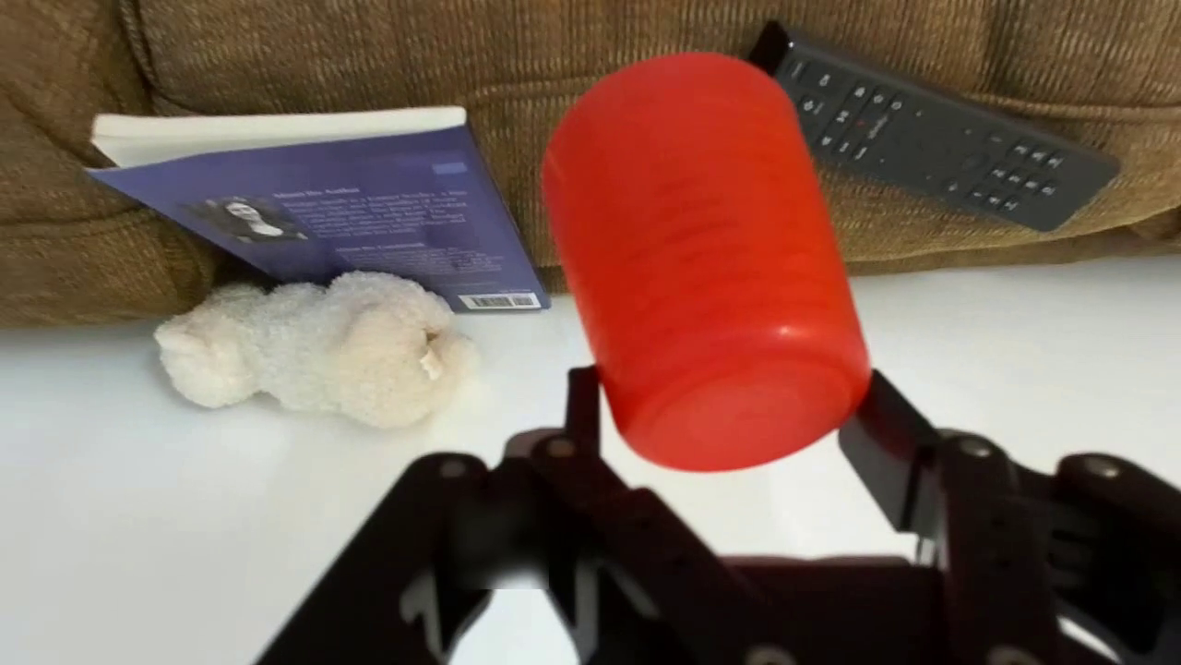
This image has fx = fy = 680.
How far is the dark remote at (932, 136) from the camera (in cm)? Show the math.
True size ≈ 4.8 cm
Edges: (910, 193), (948, 96)
Size in the image = √((948 - 910)² + (193 - 96)²) = 104 px
Depth = focal length · true size / size in the image = 680 · 4.8 / 104 = 31.4 cm
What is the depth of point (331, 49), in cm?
28.9
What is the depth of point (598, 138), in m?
0.164
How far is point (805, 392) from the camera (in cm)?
14.7
